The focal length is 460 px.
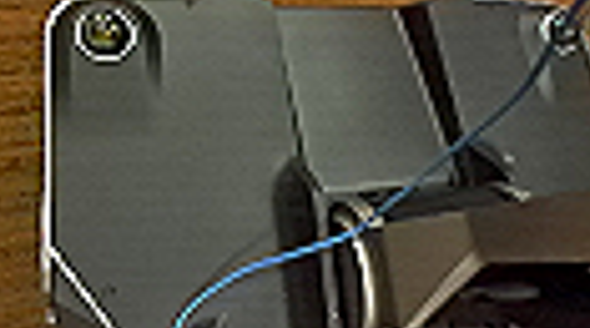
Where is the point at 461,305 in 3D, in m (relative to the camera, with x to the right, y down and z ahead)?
(0.110, 0.093, 0.309)

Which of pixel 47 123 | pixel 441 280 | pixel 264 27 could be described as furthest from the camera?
pixel 264 27

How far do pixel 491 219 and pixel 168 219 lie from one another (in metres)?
0.261

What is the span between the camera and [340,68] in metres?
0.533

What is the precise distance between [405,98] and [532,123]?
0.153 m

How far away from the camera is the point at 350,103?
20.44 inches

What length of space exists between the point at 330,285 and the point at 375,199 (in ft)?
0.364

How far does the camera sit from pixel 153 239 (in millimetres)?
395

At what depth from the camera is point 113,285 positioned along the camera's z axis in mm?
379

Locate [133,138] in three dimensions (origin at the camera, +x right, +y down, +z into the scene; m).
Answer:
(-0.147, -0.023, 0.413)

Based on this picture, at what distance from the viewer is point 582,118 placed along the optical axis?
1.880 feet

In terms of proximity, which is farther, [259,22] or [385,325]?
[259,22]

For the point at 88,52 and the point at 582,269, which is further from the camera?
the point at 88,52

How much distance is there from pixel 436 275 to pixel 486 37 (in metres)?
0.375

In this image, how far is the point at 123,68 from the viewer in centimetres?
42.4

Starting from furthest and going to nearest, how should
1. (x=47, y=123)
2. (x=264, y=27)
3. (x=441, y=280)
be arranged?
(x=264, y=27) → (x=47, y=123) → (x=441, y=280)

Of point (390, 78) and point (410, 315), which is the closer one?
point (410, 315)

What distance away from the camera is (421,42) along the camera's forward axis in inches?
21.99

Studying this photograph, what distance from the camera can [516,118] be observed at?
0.542 metres

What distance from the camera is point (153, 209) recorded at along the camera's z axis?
401 millimetres

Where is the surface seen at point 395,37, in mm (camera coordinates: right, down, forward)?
(127, -160, 572)

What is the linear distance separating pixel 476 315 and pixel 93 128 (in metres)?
0.341

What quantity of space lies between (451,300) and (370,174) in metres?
0.202
